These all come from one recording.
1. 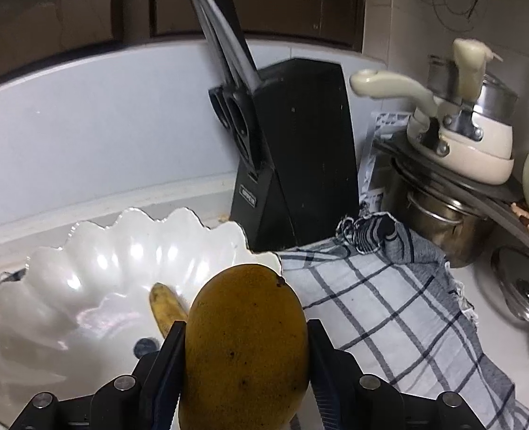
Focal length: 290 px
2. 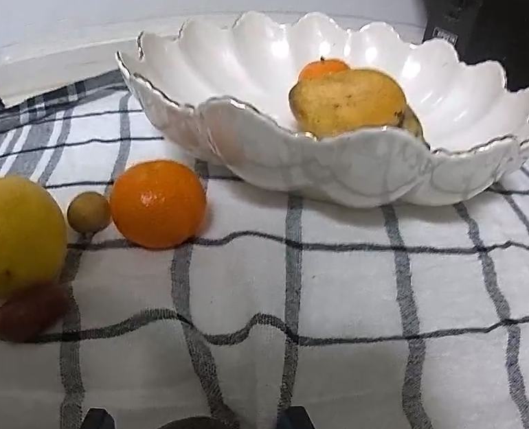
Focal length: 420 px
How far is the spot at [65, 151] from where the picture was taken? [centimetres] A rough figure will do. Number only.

29

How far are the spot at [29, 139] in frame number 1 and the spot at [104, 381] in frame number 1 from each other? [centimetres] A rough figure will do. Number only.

30

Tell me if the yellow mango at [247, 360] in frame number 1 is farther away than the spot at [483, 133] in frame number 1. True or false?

False.

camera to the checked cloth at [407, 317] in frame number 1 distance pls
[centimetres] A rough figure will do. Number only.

28

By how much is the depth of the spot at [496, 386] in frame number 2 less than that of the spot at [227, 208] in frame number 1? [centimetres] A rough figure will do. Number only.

28

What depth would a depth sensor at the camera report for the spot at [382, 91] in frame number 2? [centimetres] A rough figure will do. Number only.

26

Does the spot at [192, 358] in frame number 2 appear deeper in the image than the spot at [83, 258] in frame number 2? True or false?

False.

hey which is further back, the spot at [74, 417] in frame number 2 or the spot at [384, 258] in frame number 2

spot at [384, 258] in frame number 2

